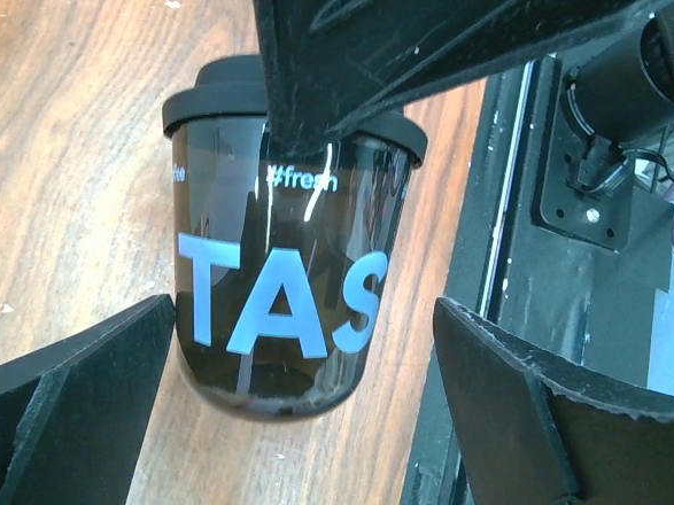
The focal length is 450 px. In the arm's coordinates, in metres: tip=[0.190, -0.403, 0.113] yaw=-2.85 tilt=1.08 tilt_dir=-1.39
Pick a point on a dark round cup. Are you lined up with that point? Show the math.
Dark round cup: pixel (285, 235)
Spot straight below the gripper: (301, 307)
Gap right in the image: about -0.011 m
Gap up in the image: about 0.017 m
Image right, in the arm's axes = (cos(yaw), sin(yaw)) = (cos(-2.85), sin(-2.85)) = (-0.958, -0.287)
Image up, in the arm's axes = (-sin(yaw), cos(yaw)) = (0.287, -0.958)
Move = gap right * image right + gap up * image up = -0.011 * (-0.958, -0.287) + 0.017 * (0.287, -0.958) = (0.015, -0.013) m
New position = tip + move = (0.190, -0.403) + (0.015, -0.013) = (0.205, -0.416) m
Length of the move = sqrt(0.015^2 + (-0.013)^2) = 0.01985 m
Lined up (within 0.02 m)? 0.01985 < 0.02, so yes
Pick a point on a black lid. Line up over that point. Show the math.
Black lid: pixel (229, 88)
Spot straight below the gripper: (301, 307)
Gap right in the image: about -0.027 m
Gap up in the image: about 0.052 m
Image right, in the arm's axes = (cos(yaw), sin(yaw)) = (cos(-2.85), sin(-2.85)) = (-0.958, -0.287)
Image up, in the arm's axes = (-sin(yaw), cos(yaw)) = (0.287, -0.958)
Move = gap right * image right + gap up * image up = -0.027 * (-0.958, -0.287) + 0.052 * (0.287, -0.958) = (0.041, -0.042) m
New position = tip + move = (0.190, -0.403) + (0.041, -0.042) = (0.231, -0.445) m
Length of the move = sqrt(0.041^2 + (-0.042)^2) = 0.059 m
Lined up before moving (within 0.02 m)? 0.059 >= 0.02, so no
